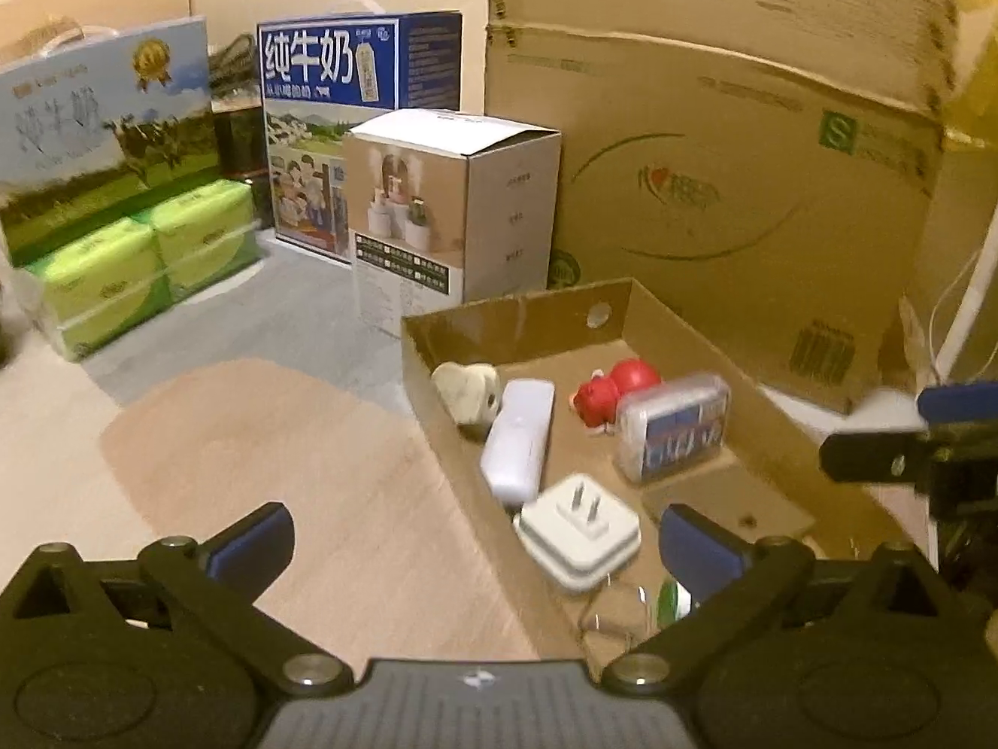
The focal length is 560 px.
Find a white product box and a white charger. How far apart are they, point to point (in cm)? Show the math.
White product box: pixel (463, 211), depth ≈ 38.4 cm
White charger: pixel (580, 539), depth ≈ 29.5 cm
Offset across the image ≈ 21.4 cm
Depth offset = 38.4 - 29.5 = 8.9 cm
Distance = √(offset across the image² + depth offset²) = √(21.4² + 8.9²) = 23.2 cm
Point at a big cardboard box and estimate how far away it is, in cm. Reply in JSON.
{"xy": [719, 196], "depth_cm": 39.9}
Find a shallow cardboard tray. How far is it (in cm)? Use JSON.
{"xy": [516, 317], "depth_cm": 44.1}
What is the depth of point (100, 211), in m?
0.47
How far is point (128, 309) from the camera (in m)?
0.48
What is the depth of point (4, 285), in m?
0.47
